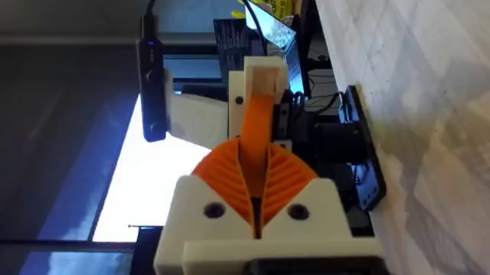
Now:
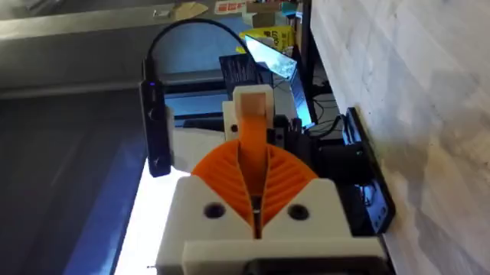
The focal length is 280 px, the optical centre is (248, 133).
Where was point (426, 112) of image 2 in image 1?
[435, 98]
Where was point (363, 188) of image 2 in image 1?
[355, 167]
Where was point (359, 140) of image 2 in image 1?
[357, 119]
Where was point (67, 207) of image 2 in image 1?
[47, 163]
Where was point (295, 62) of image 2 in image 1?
[294, 32]
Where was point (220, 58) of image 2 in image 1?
[215, 21]
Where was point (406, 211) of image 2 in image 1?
[397, 194]
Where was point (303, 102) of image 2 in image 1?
[298, 76]
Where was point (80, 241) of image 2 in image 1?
[60, 198]
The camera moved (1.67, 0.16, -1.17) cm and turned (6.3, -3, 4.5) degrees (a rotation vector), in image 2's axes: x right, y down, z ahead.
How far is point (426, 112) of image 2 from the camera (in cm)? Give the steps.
Match in image 1: (435, 98)
Lens distortion: small
Without the rotation = (435, 98) rotated by (-6.3, 3, -4.5) degrees = (453, 113)
Disparity in x = 453 − 426 = 27 px
Pixels from centre = 453 − 248 = 205 px
Depth = (focal length × move right − pixels from centre × move ahead) / disparity = (280 × 1.67 − 205 × (-1.17)) / 27 = (467.6 − (-239.85)) / 27 = 707.45 / 27 = 26.2 cm
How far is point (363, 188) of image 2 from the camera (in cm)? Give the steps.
Match in image 1: (355, 167)
Lens distortion: small
Without the rotation = (355, 167) rotated by (-6.3, 3, -4.5) degrees = (378, 190)
Disparity in x = 378 − 363 = 15 px
Pixels from centre = 378 − 248 = 130 px
Depth = (focal length × move right − pixels from centre × move ahead) / disparity = (280 × 1.67 − 130 × (-1.17)) / 15 = (467.6 − (-152.1)) / 15 = 619.7 / 15 = 41.3 cm
